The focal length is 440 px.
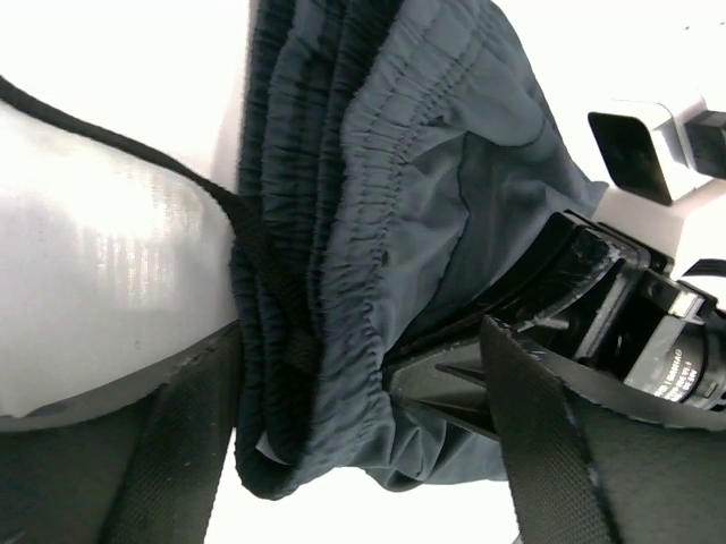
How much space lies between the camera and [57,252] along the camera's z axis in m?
0.105

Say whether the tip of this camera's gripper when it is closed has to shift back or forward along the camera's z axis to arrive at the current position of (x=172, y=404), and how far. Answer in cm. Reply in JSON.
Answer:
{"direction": "back", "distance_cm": 5.6}

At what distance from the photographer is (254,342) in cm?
14.7

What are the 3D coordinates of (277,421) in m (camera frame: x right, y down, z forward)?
(-0.031, 0.050, 0.149)

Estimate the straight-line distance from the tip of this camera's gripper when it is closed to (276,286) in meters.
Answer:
0.032

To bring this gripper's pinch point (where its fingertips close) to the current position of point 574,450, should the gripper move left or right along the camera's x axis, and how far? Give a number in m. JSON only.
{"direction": "right", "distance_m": 0.041}

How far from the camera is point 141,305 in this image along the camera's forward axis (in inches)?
4.82

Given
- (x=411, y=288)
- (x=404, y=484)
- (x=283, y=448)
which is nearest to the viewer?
(x=283, y=448)

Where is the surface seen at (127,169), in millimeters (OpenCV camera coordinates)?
(-63, -28, 114)

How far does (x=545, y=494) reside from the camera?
0.096 metres

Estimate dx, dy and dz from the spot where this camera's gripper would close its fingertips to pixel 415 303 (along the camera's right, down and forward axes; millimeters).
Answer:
(24, -5, 49)

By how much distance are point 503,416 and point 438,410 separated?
0.073 meters

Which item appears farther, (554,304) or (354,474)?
(354,474)

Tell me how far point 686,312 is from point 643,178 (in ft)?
0.186

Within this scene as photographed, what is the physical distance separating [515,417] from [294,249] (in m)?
0.087

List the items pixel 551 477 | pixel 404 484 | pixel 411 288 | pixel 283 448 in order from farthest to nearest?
pixel 404 484, pixel 411 288, pixel 283 448, pixel 551 477

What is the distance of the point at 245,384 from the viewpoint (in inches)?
5.75

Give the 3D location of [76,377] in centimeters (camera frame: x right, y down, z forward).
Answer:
(-7.5, 2.6, 11.1)

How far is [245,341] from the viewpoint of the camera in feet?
0.477

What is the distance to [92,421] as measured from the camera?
6.8 cm

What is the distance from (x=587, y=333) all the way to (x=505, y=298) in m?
0.035

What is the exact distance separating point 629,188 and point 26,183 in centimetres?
21.4

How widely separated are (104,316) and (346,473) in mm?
148

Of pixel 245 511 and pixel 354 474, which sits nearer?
pixel 245 511

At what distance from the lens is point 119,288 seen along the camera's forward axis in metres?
0.117

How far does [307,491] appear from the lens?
7.78 inches

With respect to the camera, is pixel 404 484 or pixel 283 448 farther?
pixel 404 484
